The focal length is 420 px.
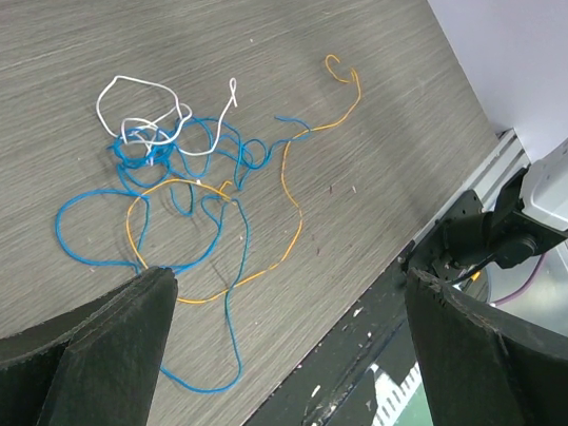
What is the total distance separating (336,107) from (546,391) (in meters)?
0.45

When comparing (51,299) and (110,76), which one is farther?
(110,76)

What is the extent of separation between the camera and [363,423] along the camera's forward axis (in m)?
0.40

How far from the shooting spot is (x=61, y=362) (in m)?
0.08

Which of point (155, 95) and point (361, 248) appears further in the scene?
point (361, 248)

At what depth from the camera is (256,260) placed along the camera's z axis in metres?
0.38

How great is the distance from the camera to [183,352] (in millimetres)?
328

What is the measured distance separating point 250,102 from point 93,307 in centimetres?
34.4

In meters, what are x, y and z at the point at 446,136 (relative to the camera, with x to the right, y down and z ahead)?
(0.237, -0.111, 0.598)

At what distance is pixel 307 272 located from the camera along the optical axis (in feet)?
1.34

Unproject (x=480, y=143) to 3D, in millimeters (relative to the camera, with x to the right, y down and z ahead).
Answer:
(311, -110, 647)

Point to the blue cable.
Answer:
[129, 152]

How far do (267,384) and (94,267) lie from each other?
0.574 feet

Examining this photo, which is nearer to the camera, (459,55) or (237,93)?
(237,93)

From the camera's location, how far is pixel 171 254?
1.115ft

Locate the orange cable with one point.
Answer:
(299,218)

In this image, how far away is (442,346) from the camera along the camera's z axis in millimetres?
109

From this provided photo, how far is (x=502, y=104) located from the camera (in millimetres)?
706

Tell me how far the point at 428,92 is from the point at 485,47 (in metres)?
0.17
